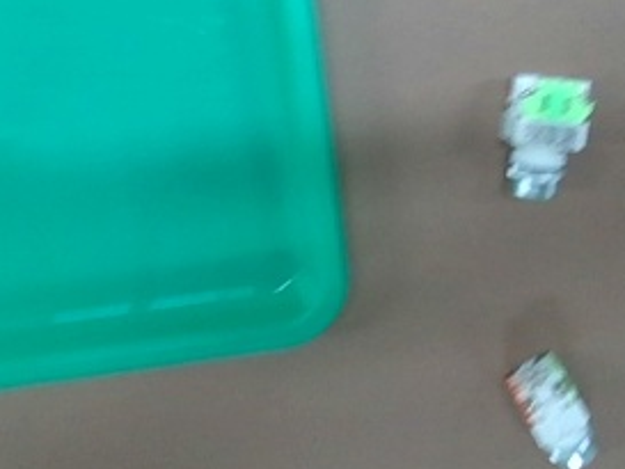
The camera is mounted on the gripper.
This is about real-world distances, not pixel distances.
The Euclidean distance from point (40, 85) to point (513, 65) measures 24.4 centimeters.
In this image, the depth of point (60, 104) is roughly 45.7 centimeters.
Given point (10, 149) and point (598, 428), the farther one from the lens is point (598, 428).
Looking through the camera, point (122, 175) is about 47.0 centimeters away.
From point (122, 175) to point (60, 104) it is 4.8 centimeters.
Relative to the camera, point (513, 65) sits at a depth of 46.6 centimeters.
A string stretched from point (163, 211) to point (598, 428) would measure 29.3 centimeters.
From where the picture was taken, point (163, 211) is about 47.8 centimeters away.
